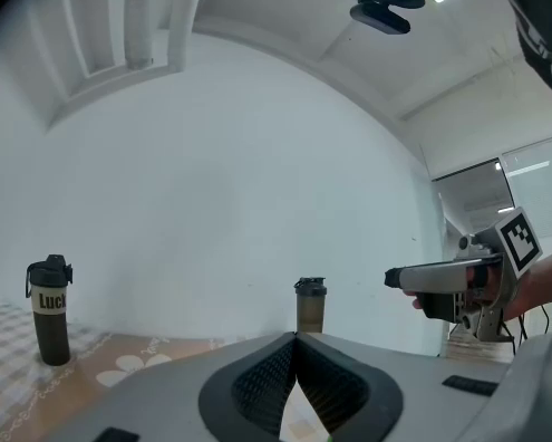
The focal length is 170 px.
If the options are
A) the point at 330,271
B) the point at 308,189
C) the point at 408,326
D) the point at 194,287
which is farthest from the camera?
the point at 408,326

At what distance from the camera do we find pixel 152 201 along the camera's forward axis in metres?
0.514

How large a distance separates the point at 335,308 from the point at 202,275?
579 millimetres

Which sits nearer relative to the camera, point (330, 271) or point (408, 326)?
point (330, 271)

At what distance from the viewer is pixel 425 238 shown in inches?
49.38

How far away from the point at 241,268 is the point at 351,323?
2.009 ft

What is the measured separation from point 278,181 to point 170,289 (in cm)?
56.9

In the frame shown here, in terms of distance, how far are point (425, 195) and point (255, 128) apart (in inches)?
75.97

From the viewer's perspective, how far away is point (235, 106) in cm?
73.9

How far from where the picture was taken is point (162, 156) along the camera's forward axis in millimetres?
561

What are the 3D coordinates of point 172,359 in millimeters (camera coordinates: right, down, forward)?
(-264, 318, 297)

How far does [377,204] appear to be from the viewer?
3.247ft

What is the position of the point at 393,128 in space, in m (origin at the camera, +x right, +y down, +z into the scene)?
(1.546, -1.334, 1.882)

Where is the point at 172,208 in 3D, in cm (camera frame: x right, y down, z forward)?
(-34.6, -5.0, 53.5)

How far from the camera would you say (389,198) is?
42.77 inches

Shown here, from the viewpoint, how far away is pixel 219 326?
48.5 cm

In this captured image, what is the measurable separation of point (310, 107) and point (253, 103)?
1.251 ft

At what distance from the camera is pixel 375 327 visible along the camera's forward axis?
74.0cm

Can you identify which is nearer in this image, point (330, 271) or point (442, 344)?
point (330, 271)

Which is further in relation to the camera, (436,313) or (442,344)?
(442,344)

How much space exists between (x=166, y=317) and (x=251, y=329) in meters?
0.284

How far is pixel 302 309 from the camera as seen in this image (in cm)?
42.9

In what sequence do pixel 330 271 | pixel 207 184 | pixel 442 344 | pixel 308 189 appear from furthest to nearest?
pixel 442 344 > pixel 308 189 > pixel 330 271 > pixel 207 184
